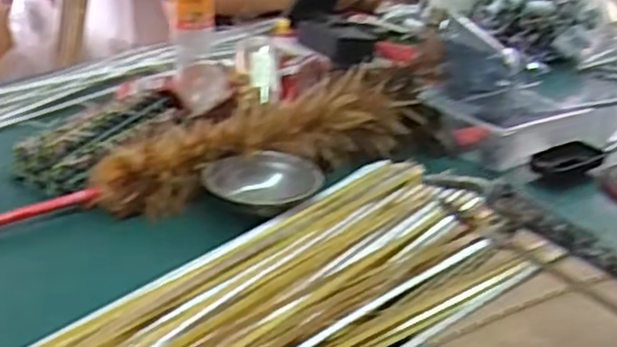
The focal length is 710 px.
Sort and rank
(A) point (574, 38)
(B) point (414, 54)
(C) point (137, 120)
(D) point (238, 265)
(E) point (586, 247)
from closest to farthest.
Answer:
(E) point (586, 247) → (D) point (238, 265) → (C) point (137, 120) → (B) point (414, 54) → (A) point (574, 38)

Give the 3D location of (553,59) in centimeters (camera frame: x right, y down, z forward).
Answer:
(48.9, -22.8, 141.4)

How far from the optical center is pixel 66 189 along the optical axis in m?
0.81

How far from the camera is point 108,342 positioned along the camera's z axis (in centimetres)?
54.3

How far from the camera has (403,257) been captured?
0.69m

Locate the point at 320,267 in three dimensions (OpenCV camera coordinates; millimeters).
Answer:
(11, 86, 653)

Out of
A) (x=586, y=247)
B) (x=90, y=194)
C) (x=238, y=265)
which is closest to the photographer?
(x=586, y=247)

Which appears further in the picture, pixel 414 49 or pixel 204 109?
pixel 414 49

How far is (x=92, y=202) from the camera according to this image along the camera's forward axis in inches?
30.42

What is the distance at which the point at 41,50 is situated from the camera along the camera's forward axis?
2.75 meters

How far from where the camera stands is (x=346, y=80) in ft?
3.10

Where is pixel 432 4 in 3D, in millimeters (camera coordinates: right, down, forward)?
(206, -282, 1176)

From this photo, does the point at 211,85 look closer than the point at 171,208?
No

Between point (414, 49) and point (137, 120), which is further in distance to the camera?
point (414, 49)

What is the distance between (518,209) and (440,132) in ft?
2.21

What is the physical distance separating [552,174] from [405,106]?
20.8 cm

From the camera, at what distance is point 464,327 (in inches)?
24.39

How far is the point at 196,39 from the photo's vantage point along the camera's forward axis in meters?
1.08

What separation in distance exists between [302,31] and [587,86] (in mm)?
647

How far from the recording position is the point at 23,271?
68.3 cm

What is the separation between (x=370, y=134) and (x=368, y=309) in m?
0.37

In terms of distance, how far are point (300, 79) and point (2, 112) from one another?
443mm

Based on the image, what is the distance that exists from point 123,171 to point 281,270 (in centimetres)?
24.3
